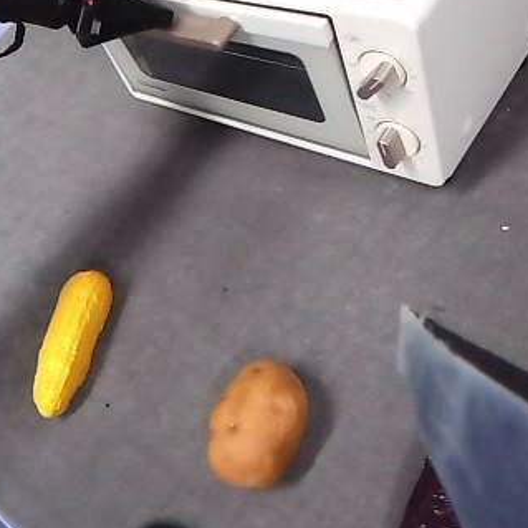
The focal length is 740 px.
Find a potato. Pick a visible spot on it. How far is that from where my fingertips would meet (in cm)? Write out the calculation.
Where the fingertips would meet: pixel (153, 332), depth ~ 13.4 cm
Potato: pixel (257, 429), depth ~ 50.6 cm
Ahead = object depth - fingertip depth = 50.6 - 13.4 = 37.2 cm
Right of the fingertips ~ 7.0 cm
Down from the fingertips ~ 13.8 cm
Straight-line distance = sqrt(ahead**2 + right**2 + down**2) = sqrt(37.2**2 + 7.0**2 + 13.8**2) = 40.3 cm
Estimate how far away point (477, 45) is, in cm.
55.9
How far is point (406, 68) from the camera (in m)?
0.51
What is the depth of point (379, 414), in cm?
53.4
